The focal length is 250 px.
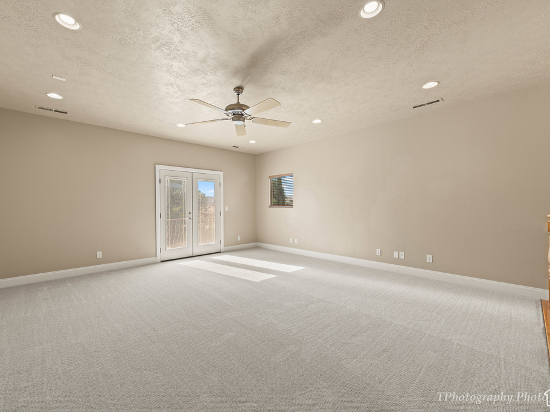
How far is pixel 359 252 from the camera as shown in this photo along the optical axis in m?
5.39

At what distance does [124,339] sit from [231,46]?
300 cm

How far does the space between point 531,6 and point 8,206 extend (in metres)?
6.70

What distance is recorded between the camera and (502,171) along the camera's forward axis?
149 inches

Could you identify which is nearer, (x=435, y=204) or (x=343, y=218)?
(x=435, y=204)

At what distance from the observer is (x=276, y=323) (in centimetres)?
272

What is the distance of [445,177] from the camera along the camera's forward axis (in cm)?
428

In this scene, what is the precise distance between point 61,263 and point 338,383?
16.2 ft

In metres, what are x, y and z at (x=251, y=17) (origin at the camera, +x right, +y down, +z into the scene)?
(-0.20, -1.55, 2.07)

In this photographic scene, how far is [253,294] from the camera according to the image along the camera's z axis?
357cm

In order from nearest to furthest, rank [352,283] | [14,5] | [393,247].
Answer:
[14,5]
[352,283]
[393,247]

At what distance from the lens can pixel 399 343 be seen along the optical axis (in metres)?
2.35

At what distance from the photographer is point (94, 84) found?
3.09 meters

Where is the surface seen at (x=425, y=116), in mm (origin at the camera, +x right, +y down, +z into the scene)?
(2559, -1525, 4460)

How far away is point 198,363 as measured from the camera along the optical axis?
1.99 metres

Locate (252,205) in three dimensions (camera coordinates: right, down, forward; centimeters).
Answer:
(-71, -2, 756)

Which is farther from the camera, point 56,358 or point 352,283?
point 352,283

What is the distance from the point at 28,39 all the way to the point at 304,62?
8.73ft

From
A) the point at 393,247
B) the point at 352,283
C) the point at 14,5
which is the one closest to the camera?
the point at 14,5

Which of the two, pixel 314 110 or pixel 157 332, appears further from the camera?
pixel 314 110

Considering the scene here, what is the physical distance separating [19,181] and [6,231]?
2.67 feet

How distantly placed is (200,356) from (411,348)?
1816mm

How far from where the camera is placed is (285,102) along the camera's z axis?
3.83 m
